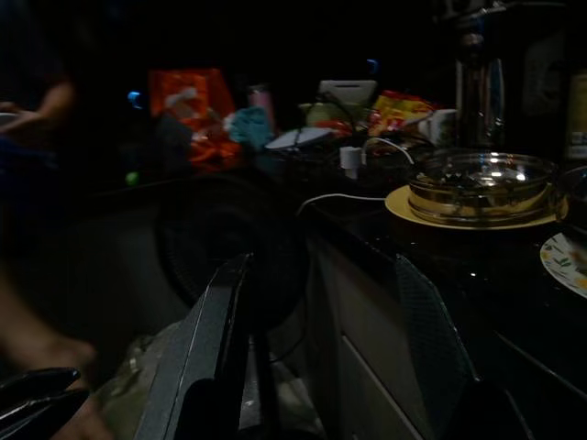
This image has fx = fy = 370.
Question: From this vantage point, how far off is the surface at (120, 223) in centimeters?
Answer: about 90.7 centimeters

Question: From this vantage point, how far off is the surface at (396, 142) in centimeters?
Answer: about 83.6 centimeters

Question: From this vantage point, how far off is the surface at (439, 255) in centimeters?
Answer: about 37.0 centimeters

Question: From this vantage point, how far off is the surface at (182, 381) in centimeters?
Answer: about 6.6 centimeters

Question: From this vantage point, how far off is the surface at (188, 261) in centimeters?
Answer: about 76.0 centimeters

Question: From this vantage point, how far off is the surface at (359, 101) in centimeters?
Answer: about 119.6 centimeters

